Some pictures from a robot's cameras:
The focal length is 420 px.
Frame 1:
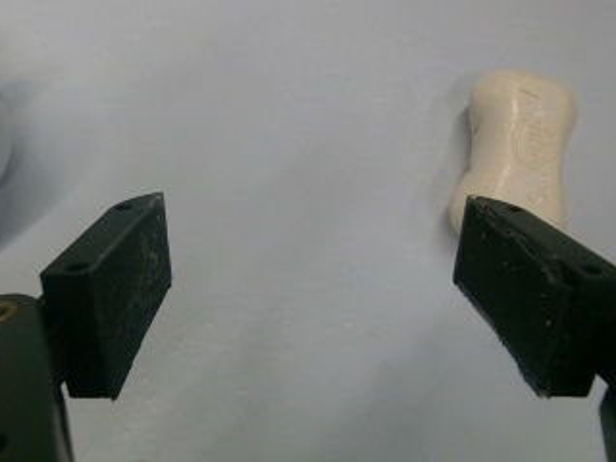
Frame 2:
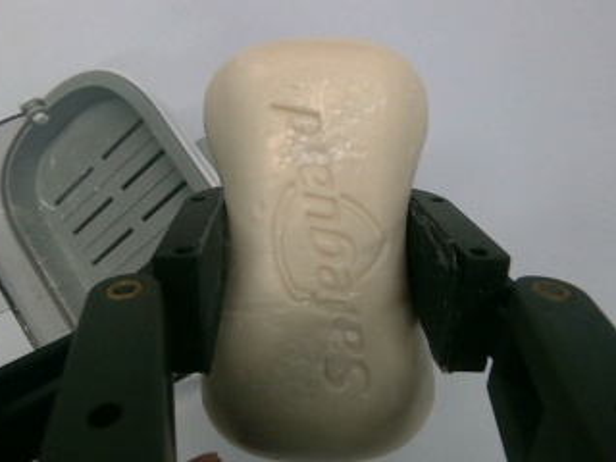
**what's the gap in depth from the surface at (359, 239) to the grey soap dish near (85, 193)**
9 centimeters

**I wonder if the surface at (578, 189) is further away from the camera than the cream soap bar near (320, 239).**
yep

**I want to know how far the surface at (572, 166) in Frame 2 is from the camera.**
21 centimeters

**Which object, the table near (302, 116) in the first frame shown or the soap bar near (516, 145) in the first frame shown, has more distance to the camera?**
the table

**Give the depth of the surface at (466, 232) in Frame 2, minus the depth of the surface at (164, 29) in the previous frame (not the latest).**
-15 centimeters

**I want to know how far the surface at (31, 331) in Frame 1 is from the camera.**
6 centimeters

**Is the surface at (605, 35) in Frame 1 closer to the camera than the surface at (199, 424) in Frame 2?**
nope

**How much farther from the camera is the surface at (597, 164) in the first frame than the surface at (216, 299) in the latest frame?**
14 centimeters

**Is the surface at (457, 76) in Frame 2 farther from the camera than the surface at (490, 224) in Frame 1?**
yep

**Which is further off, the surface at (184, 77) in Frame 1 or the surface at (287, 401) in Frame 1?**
the surface at (184, 77) in Frame 1

